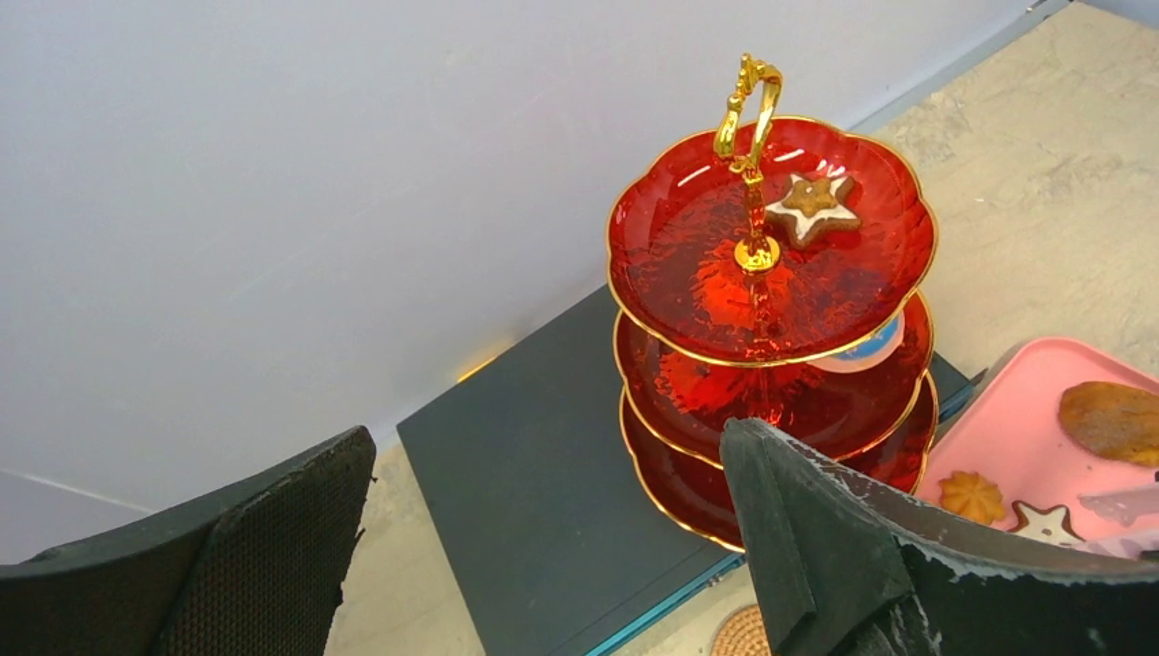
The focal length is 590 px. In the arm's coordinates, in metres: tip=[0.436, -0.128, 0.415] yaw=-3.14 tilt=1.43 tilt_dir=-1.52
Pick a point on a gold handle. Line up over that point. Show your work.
Gold handle: pixel (759, 252)
Where the gripper would land: (723, 631)
Error right in the image: about 0.065 m
Error up in the image: about 0.145 m
Image right, in the arm's axes = (cos(yaw), sin(yaw)) = (cos(-3.14), sin(-3.14)) = (-1.000, -0.002)
Image up, in the arm's axes = (-sin(yaw), cos(yaw)) = (0.002, -1.000)
Move = error right * image right + error up * image up = 0.065 * (-1.000, -0.002) + 0.145 * (0.002, -1.000) = (-0.065, -0.145) m
Target = tip + move = (0.436, -0.128) + (-0.065, -0.145) = (0.371, -0.273) m
Length of the move = sqrt((-0.065)^2 + (-0.145)^2) = 0.159 m
Lined up before the move (within 0.02 m)? 0.159 >= 0.02, so no
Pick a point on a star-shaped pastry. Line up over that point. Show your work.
Star-shaped pastry: pixel (811, 211)
Where the gripper would land: (723, 631)
Error right in the image: about 0.094 m
Error up in the image: about 0.158 m
Image right, in the arm's axes = (cos(yaw), sin(yaw)) = (cos(-3.14), sin(-3.14)) = (-1.000, -0.002)
Image up, in the arm's axes = (-sin(yaw), cos(yaw)) = (0.002, -1.000)
Move = error right * image right + error up * image up = 0.094 * (-1.000, -0.002) + 0.158 * (0.002, -1.000) = (-0.094, -0.158) m
Target = tip + move = (0.436, -0.128) + (-0.094, -0.158) = (0.342, -0.286) m
Length of the move = sqrt((-0.094)^2 + (-0.158)^2) = 0.184 m
Lined up before the move (within 0.02 m)? 0.184 >= 0.02, so no
